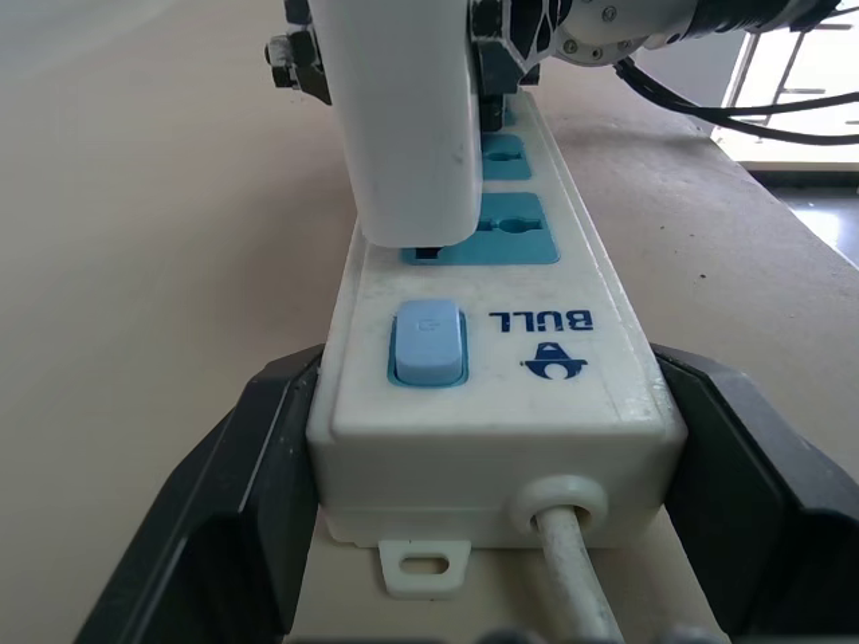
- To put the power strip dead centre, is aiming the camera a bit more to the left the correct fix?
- No
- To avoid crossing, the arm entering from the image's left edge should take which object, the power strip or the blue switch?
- The blue switch
